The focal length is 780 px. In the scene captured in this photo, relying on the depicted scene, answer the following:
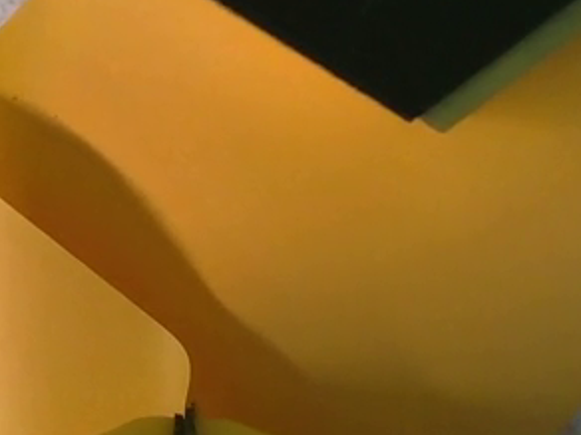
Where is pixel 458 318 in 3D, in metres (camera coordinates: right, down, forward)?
(0.019, 0.012, 0.096)

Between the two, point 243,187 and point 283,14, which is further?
point 243,187

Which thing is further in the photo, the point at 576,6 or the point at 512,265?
the point at 512,265

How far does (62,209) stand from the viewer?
10.1cm

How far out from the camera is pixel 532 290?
0.313 feet

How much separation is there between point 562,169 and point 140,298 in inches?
2.10

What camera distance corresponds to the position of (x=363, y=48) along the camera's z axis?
0.062m

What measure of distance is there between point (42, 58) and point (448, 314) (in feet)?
0.211

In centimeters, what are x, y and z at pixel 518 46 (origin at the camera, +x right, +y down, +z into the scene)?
(2.0, -1.5, 7.1)

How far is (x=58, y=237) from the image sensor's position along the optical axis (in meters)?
0.100

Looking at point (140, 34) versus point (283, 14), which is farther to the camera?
point (140, 34)

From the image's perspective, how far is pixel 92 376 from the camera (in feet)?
0.314

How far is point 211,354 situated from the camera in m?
0.100

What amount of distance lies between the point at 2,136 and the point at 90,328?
0.030 metres

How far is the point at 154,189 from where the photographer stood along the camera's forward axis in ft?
0.330

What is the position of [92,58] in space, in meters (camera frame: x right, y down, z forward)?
(-0.027, -0.022, 0.104)

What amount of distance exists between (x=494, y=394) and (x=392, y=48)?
51 millimetres

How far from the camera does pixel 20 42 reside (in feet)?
0.365

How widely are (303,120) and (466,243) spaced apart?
0.080 ft

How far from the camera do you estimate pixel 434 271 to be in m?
0.096
